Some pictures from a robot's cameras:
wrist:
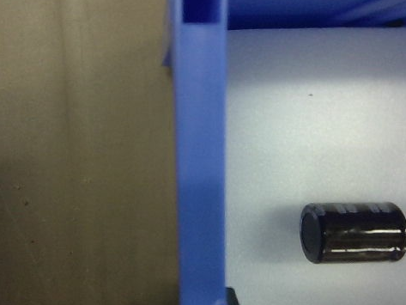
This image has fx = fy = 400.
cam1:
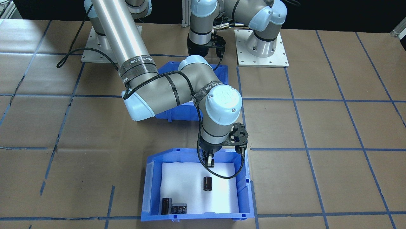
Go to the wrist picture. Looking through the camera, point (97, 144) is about 9.1in away.
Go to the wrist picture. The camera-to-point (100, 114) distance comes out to 9.0in.
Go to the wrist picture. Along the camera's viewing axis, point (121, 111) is 9.0in out.
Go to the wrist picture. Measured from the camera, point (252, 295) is 9.5in away.
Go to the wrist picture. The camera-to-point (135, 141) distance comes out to 9.1in.
